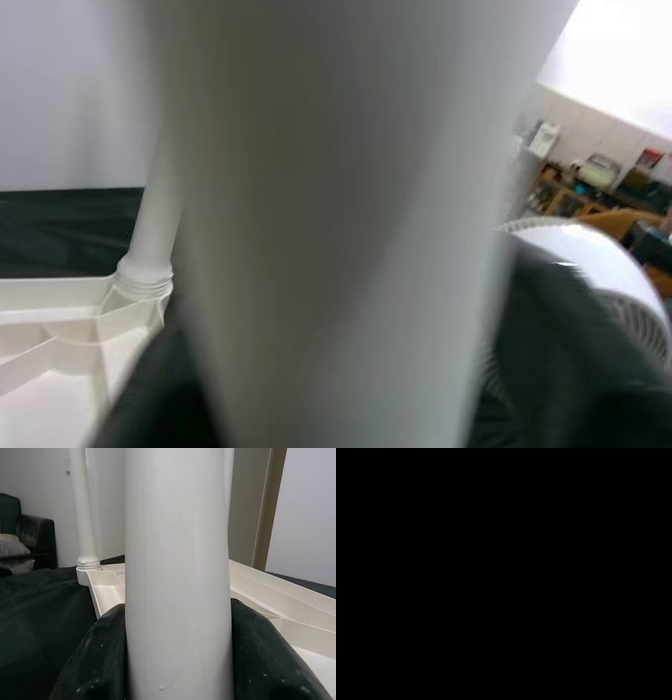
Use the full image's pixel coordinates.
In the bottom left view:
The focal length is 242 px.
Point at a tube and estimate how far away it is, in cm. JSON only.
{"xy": [179, 591], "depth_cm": 6.8}
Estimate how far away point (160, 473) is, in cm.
7.0
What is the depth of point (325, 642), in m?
0.268
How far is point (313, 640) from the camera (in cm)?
27.4
